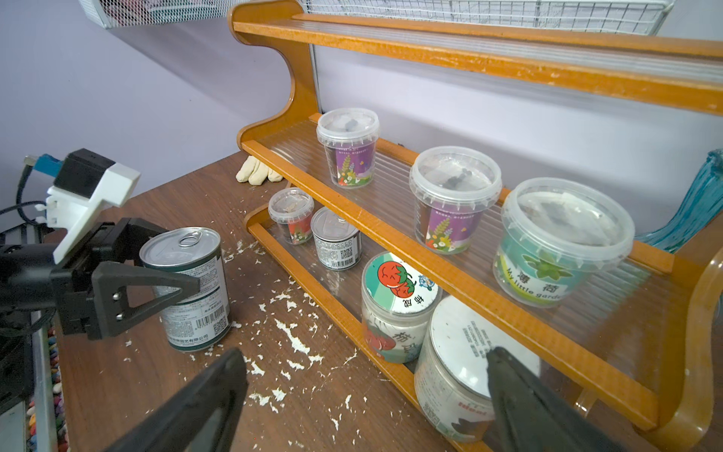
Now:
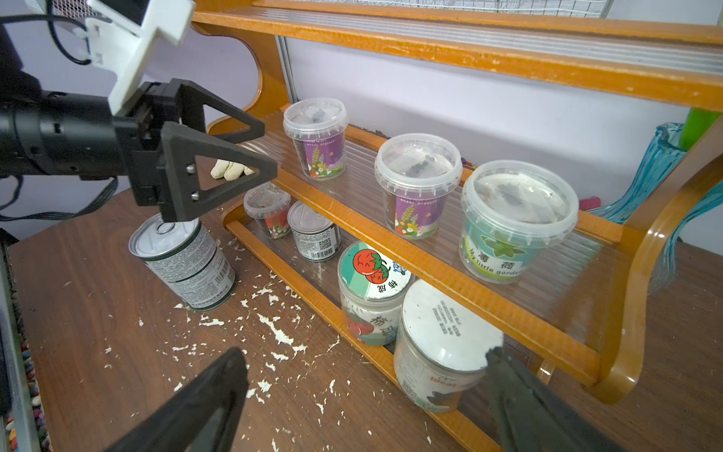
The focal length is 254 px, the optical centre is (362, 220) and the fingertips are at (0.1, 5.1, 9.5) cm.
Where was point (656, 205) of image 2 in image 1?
[718, 234]
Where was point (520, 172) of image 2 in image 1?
[565, 191]
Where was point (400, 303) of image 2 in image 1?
[427, 319]
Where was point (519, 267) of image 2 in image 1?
[563, 291]
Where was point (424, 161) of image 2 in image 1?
[461, 174]
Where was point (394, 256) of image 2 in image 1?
[424, 269]
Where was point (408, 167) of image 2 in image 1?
[445, 180]
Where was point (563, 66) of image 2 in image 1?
[634, 80]
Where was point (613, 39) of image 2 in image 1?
[677, 58]
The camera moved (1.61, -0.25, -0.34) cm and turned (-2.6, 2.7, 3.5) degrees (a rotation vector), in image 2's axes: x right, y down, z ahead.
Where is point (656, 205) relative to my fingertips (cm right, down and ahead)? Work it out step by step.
In image 1: (718, 234)
Lens distortion: small
With the camera's turn undone = (718, 234) rotated by (2.6, -2.7, -3.5) degrees = (685, 202)
Parallax in x = 685 - 656 = 29 px
Pixels from centre = 685 - 362 = 323 px
Depth = (focal length × move right - pixels from centre × move ahead) / parallax = (254 × 1.61 - 323 × (-0.34)) / 29 = (408.94 - (-109.82)) / 29 = 518.76 / 29 = 17.9 cm
Right of the camera = (x - centre x) × depth / focal length = (656 - 362) × 17.9 / 254 = 20.7 cm
Down from the camera = (y - centre y) × depth / focal length = (205 - 220) × 17.9 / 254 = -1.1 cm
From the fingertips = (right, down, depth) - fingertips = (20.7, -1.1, 17.9) - (0.1, 5.1, 9.5) = (20.6, -6.2, 8.4) cm
Between the fingers? no
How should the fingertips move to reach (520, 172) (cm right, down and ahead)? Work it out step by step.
In image 1: (565, 191)
Lens distortion: small
With the camera's turn undone = (565, 191) rotated by (2.6, -2.7, -3.5) degrees = (545, 169)
Parallax in x = 545 - 520 = 25 px
Pixels from centre = 545 - 362 = 183 px
Depth = (focal length × move right - pixels from centre × move ahead) / parallax = (254 × 1.61 - 183 × (-0.34)) / 25 = (408.94 - (-62.22)) / 25 = 471.16 / 25 = 18.8 cm
Right of the camera ≈ 11.7 cm
Down from the camera ≈ -3.3 cm
From the fingertips = (right, down, depth) - fingertips = (11.7, -3.3, 18.8) - (0.1, 5.1, 9.5) = (11.6, -8.4, 9.3) cm
Between the fingers? no
